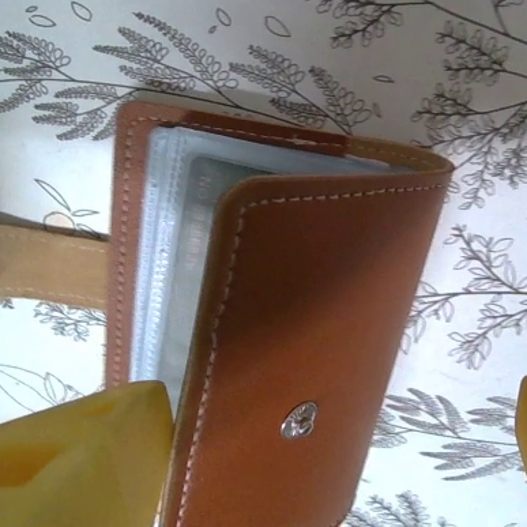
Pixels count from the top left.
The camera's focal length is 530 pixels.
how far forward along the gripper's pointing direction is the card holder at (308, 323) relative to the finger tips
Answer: 0.015 meters
